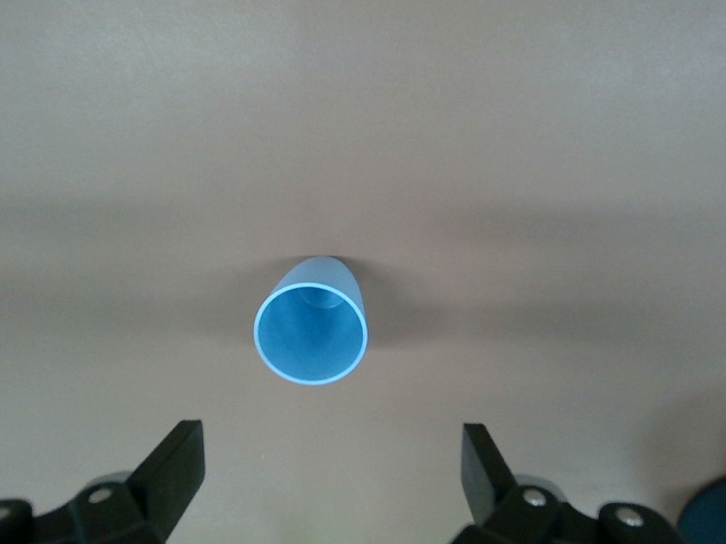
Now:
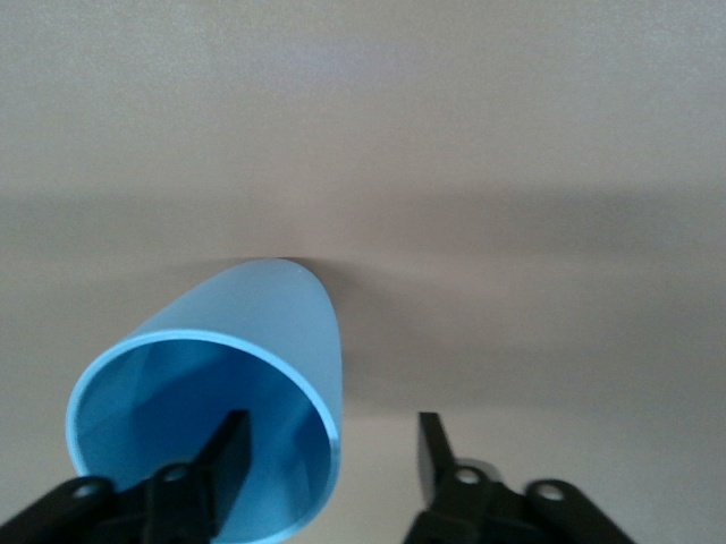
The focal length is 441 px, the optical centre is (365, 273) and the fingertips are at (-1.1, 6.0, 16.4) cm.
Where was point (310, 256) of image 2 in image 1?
[347, 255]
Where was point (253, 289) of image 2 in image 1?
[325, 271]
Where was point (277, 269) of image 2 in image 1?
[330, 262]
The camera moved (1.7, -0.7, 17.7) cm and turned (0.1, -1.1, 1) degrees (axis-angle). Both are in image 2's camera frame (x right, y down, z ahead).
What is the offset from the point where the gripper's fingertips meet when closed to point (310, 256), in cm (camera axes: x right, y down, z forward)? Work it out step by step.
Same point in image 1: (347, 255)
Lens distortion: small
Corrected for the turn = (347, 255) rotated by (-0.1, 1.1, -1) degrees = (355, 256)
Shift in x = 355 - 310 = 45 px
Pixels from centre = 355 - 365 = -10 px
Depth = (focal length × move right - pixels from centre × move ahead) / shift = (441 × 1.7 - (-10) × 17.7) / 45 = (749.7 - (-177)) / 45 = 926.7 / 45 = 20.6 cm
Right of the camera = (x - centre x) × depth / focal length = (310 - 365) × 20.6 / 441 = -2.6 cm
Down from the camera = (y - centre y) × depth / focal length = (256 - 273) × 20.6 / 441 = -0.8 cm
From the fingertips = (right, down, depth) - fingertips = (-2.6, -0.8, 20.6) - (-1.1, 6.0, 16.4) = (-1.5, -6.8, 4.2) cm
Between the fingers? no
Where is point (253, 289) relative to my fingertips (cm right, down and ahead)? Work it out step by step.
Same point in image 1: (325, 271)
Lens distortion: small
Corrected for the turn = (325, 271) rotated by (-0.1, 1.1, -1) degrees = (334, 272)
Shift in x = 334 - 253 = 81 px
Pixels from centre = 334 - 365 = -31 px
Depth = (focal length × move right - pixels from centre × move ahead) / shift = (441 × 1.7 - (-31) × 17.7) / 81 = (749.7 - (-548.7)) / 81 = 1298.4 / 81 = 16.0 cm
Right of the camera = (x - centre x) × depth / focal length = (253 - 365) × 16.0 / 441 = -4.1 cm
Down from the camera = (y - centre y) × depth / focal length = (289 - 273) × 16.0 / 441 = 0.6 cm
From the fingertips = (right, down, depth) - fingertips = (-4.1, 0.6, 16.0) - (-1.1, 6.0, 16.4) = (-3.0, -5.4, -0.4) cm
Between the fingers? no
